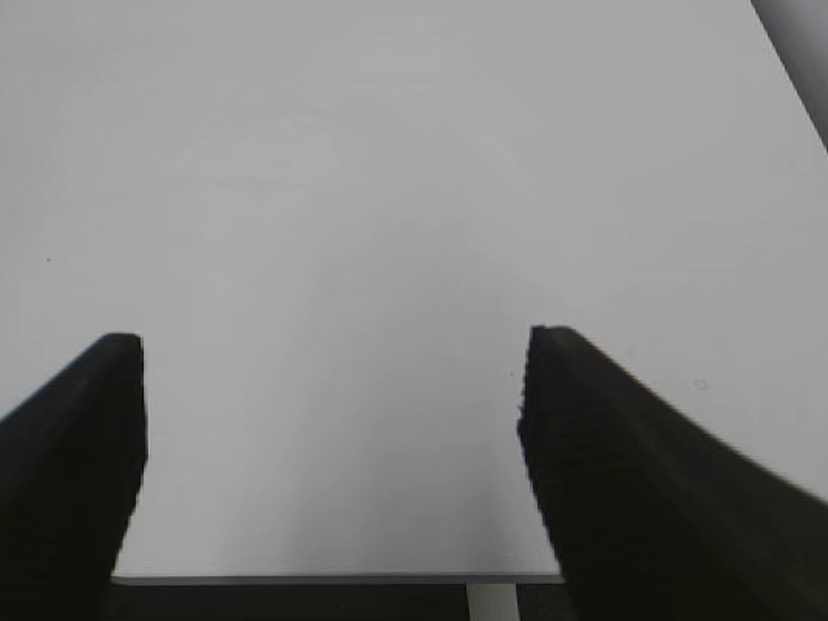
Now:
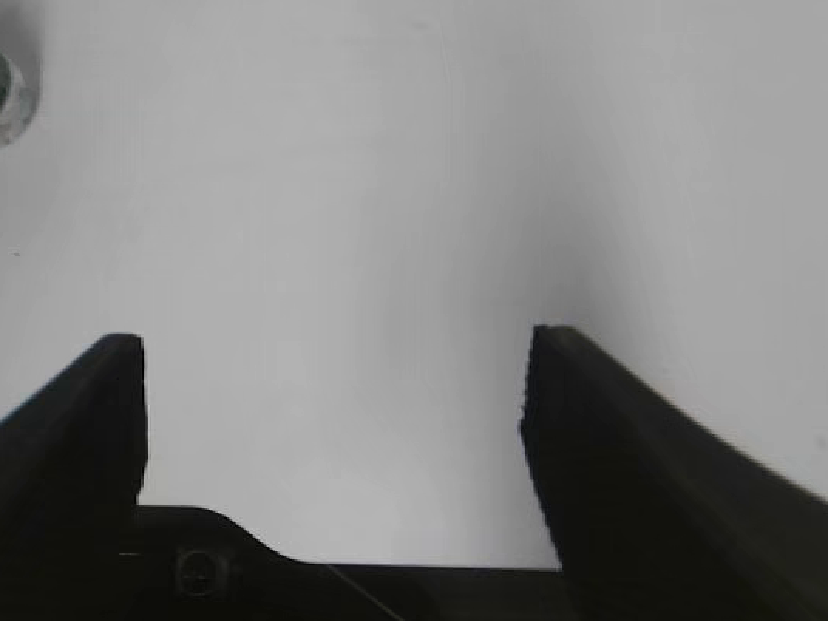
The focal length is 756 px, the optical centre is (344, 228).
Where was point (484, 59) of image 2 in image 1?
[356, 120]
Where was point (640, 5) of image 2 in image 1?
[488, 89]
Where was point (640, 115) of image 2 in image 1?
[493, 166]
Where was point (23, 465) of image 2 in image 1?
on the gripper
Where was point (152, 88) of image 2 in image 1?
[40, 130]
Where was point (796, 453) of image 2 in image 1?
hidden
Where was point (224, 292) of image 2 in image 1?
[83, 304]
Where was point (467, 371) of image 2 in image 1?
[331, 377]
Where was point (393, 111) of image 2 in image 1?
[271, 156]
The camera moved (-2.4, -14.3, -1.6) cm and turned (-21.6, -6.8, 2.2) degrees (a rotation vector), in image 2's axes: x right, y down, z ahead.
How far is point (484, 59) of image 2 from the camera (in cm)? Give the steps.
Same point in image 1: (356, 120)
Lens distortion: small
Corrected for the turn = (356, 120) rotated by (21.6, 6.8, -2.2) degrees = (445, -209)
Disparity in y = -209 − 59 = -268 px
Pixels from centre = -209 − 228 = -437 px
Depth = (focal length × move down − pixels from centre × move ahead) ÷ disparity = (756 × (-14.3) − (-437) × (-1.6)) ÷ (-268) = (-10810.8 − 699.2) ÷ (-268) = -11510 ÷ (-268) = 42.9 cm
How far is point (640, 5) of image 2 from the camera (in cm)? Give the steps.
Same point in image 1: (488, 89)
Lens distortion: small
Corrected for the turn = (488, 89) rotated by (21.6, 6.8, -2.2) degrees = (604, -265)
Disparity in y = -265 − 5 = -270 px
Pixels from centre = -265 − 228 = -493 px
Depth = (focal length × move down − pixels from centre × move ahead) ÷ disparity = (756 × (-14.3) − (-493) × (-1.6)) ÷ (-270) = (-10810.8 − 788.8) ÷ (-270) = -11599.6 ÷ (-270) = 43.0 cm
